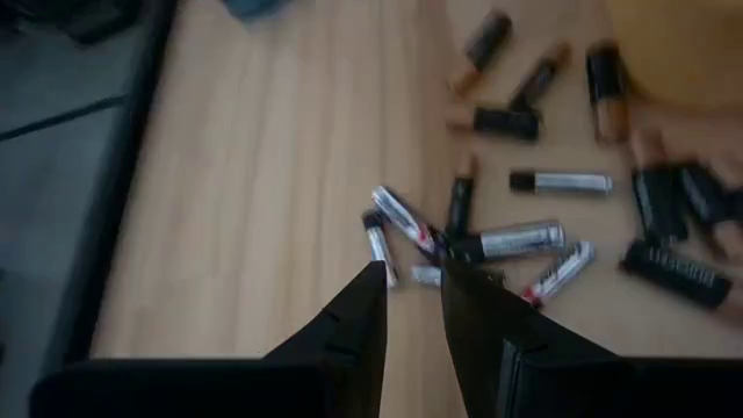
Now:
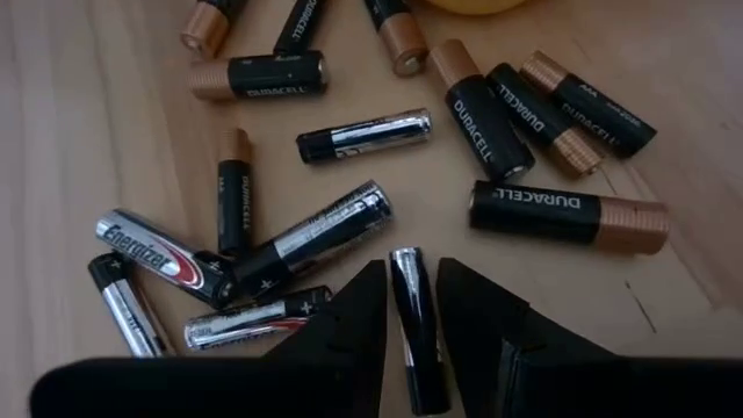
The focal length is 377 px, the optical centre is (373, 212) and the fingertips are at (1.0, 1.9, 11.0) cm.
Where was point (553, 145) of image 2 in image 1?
[711, 228]
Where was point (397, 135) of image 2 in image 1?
[584, 188]
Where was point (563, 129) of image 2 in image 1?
[724, 219]
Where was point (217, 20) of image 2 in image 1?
[471, 73]
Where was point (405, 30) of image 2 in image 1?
[614, 113]
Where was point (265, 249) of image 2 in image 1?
[474, 238]
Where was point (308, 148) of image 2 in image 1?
[516, 177]
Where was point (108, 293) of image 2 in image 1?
[370, 232]
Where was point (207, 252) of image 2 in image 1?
[433, 227]
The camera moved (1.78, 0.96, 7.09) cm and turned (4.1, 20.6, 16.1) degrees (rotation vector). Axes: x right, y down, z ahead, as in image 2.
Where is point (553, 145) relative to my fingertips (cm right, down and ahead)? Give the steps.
In image 1: (711, 228)
Lens distortion: small
With the camera's turn undone = (711, 228) rotated by (-4.1, -20.6, -16.1) degrees = (517, 190)
Disparity in y = 190 − 145 = 45 px
Pixels from centre = 190 − 212 = -22 px
Depth = (focal length × move down − pixels from centre × move ahead) ÷ disparity = (377 × 0.96 − (-22) × 7.09) ÷ 45 = (361.92 − (-155.98)) ÷ 45 = 517.9 ÷ 45 = 11.5 cm
Right of the camera = (x − centre x) × depth ÷ focal length = (553 − 373) × 11.5 ÷ 377 = 5.5 cm
Down from the camera = (y − centre y) × depth ÷ focal length = (145 − 212) × 11.5 ÷ 377 = -2.0 cm
Offset = (right, down, depth) − fingertips = (5.5, -2.0, 11.5) − (1.0, 1.9, 11.0) = (4.5, -3.9, 0.5) cm
Would closing now pinch that exact spot? no
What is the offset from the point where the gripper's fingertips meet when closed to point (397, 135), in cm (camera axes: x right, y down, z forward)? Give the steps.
In image 1: (584, 188)
Lens distortion: small
With the camera's turn undone = (584, 188) rotated by (-4.1, -20.6, -16.1) degrees = (422, 183)
Disparity in y = 183 − 135 = 48 px
Pixels from centre = 183 − 212 = -29 px
Depth = (focal length × move down − pixels from centre × move ahead) ÷ disparity = (377 × 0.96 − (-29) × 7.09) ÷ 48 = (361.92 − (-205.61)) ÷ 48 = 567.53 ÷ 48 = 11.8 cm
Right of the camera = (x − centre x) × depth ÷ focal length = (397 − 373) × 11.8 ÷ 377 = 0.8 cm
Down from the camera = (y − centre y) × depth ÷ focal length = (135 − 212) × 11.8 ÷ 377 = -2.4 cm
Offset = (right, down, depth) − fingertips = (0.8, -2.4, 11.8) − (1.0, 1.9, 11.0) = (-0.2, -4.3, 0.8) cm
Would closing now pinch that exact spot? no
